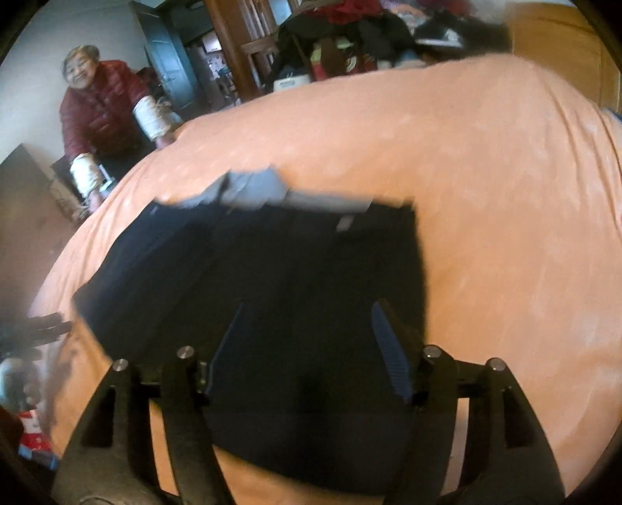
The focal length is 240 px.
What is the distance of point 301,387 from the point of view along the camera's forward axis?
0.153 m

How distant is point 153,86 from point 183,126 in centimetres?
129.9

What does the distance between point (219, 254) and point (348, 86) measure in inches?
30.53

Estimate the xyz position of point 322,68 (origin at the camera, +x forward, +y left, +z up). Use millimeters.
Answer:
(1189, -99, 1138)

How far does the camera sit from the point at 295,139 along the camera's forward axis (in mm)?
461

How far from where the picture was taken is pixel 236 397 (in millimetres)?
155

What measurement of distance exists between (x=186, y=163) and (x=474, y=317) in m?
0.683

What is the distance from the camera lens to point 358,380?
5.79 inches

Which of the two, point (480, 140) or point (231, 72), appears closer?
point (480, 140)

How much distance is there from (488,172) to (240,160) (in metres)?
0.450

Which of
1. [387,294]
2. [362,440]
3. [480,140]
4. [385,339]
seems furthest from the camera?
[480,140]

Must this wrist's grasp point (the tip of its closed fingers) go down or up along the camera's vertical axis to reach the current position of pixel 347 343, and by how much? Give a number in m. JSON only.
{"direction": "down", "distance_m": 0.035}

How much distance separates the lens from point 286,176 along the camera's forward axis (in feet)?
1.199

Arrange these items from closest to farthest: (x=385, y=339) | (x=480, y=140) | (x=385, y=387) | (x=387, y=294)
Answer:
(x=385, y=339) < (x=385, y=387) < (x=387, y=294) < (x=480, y=140)

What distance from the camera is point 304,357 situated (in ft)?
0.554

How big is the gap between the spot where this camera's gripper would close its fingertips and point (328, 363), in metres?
0.060

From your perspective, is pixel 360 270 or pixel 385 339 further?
pixel 360 270

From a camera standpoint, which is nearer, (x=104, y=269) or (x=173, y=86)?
(x=104, y=269)

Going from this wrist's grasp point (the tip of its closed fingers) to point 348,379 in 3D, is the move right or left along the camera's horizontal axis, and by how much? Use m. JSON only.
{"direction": "right", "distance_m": 0.028}

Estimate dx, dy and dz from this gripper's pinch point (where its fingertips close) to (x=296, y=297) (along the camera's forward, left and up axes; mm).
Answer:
(79, 10, -7)

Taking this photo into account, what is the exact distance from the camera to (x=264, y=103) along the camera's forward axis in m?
0.806

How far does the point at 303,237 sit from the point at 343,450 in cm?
20.7

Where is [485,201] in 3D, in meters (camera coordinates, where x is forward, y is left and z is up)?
(0.216, -0.208, 0.055)

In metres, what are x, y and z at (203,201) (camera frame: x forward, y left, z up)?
(0.373, 0.174, 0.081)

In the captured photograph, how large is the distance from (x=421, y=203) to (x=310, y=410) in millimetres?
235

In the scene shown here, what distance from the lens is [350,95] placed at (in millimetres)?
608

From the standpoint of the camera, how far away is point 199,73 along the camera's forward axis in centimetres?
193.6
